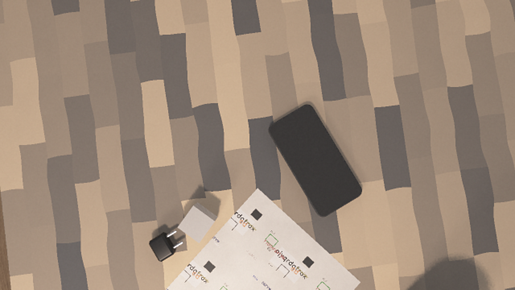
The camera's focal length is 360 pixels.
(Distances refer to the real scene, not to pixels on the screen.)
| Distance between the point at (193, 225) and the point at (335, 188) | 21.6 cm |
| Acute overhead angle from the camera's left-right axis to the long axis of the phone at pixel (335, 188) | 59° |
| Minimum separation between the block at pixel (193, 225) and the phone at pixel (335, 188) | 13.1 cm |
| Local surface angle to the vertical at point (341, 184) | 90° |
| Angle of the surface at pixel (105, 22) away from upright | 90° |
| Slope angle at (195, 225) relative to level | 0° |
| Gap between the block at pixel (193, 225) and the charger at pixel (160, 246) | 1.2 cm |
